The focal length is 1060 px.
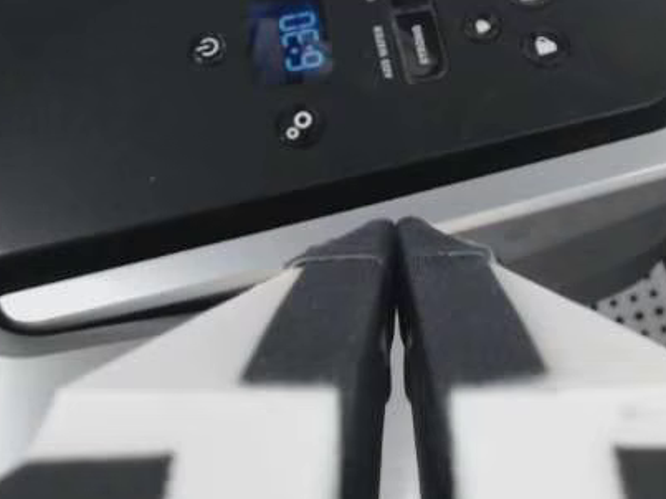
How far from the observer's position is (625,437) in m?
0.062

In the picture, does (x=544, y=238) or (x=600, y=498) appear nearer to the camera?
(x=600, y=498)

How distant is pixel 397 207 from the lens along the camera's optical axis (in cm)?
23.1

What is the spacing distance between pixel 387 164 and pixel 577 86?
47 millimetres

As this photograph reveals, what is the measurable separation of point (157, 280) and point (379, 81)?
6.6 cm

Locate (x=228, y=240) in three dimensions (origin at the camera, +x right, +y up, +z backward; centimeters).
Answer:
(-2.3, 0.2, -23.7)

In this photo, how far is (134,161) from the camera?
0.242 m

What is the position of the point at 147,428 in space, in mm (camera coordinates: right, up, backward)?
(-11, -11, -65)

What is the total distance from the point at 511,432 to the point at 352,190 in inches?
6.75

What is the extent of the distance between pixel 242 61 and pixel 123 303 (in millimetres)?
61

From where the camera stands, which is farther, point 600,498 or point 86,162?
point 86,162

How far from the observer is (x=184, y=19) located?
0.252 m

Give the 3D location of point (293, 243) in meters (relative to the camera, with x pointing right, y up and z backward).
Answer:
(-0.009, 0.001, -0.232)

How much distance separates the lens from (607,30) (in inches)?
9.37

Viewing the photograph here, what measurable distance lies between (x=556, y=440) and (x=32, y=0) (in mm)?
233

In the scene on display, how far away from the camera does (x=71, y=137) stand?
9.76 inches

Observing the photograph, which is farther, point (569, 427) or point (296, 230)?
point (296, 230)

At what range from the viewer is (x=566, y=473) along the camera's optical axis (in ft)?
0.196

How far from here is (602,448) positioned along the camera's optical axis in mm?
61

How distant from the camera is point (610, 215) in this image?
0.794 feet
